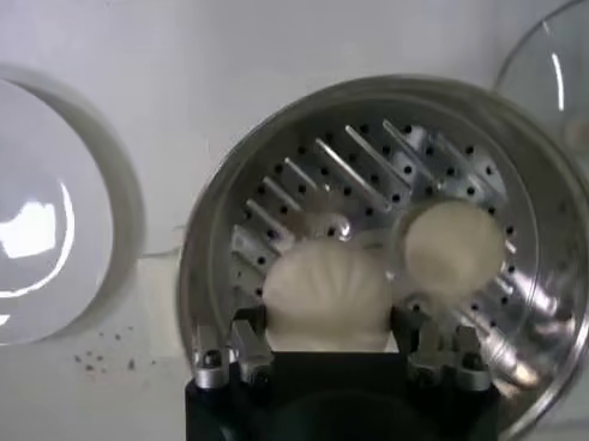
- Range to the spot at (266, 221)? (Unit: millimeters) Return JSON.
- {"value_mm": 335}
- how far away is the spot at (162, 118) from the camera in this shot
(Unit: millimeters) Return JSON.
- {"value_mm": 458}
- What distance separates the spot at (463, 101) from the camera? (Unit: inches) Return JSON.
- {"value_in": 10.9}
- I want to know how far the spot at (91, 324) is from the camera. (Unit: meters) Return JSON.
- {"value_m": 0.514}
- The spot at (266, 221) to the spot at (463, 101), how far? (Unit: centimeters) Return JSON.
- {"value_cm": 17.8}
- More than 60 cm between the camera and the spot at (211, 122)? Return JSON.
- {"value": false}
